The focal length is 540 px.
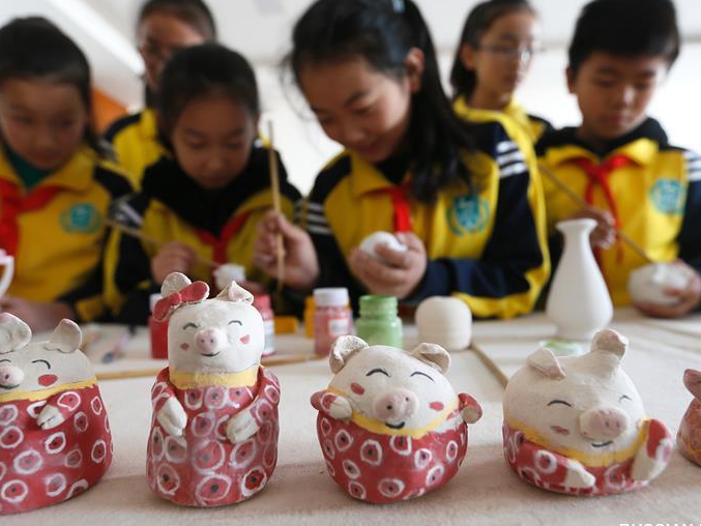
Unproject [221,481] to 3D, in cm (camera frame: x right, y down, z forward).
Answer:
(-9, 15, 36)

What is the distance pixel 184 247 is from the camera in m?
1.02

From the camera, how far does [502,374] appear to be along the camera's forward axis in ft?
2.05

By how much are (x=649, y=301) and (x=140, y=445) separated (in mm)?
872

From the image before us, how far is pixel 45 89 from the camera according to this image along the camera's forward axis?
1057mm

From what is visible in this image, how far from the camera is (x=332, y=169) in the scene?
1184 mm

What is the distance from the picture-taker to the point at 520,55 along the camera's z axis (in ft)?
4.46

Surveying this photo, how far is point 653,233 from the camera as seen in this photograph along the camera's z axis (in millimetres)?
1130

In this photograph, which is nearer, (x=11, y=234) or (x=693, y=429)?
(x=693, y=429)

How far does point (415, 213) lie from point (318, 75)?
34 cm

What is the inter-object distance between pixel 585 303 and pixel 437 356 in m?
0.44

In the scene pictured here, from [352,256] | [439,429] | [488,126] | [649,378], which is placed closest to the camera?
[439,429]

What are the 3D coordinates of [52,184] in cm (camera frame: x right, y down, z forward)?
(-65, -17, 116)

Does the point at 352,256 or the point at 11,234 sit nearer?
the point at 352,256

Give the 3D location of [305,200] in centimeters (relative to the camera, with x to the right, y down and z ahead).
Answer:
(-10, -14, 121)

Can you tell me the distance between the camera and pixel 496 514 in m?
0.35

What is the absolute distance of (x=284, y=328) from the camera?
3.26 ft

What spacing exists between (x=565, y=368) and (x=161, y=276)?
810 millimetres

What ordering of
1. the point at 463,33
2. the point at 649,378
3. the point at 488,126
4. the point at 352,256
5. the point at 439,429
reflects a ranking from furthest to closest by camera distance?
the point at 463,33 > the point at 488,126 > the point at 352,256 > the point at 649,378 > the point at 439,429

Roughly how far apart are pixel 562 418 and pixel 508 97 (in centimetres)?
127

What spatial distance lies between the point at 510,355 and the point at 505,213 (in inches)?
17.5

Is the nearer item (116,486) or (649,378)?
(116,486)

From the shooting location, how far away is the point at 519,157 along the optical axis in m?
1.10
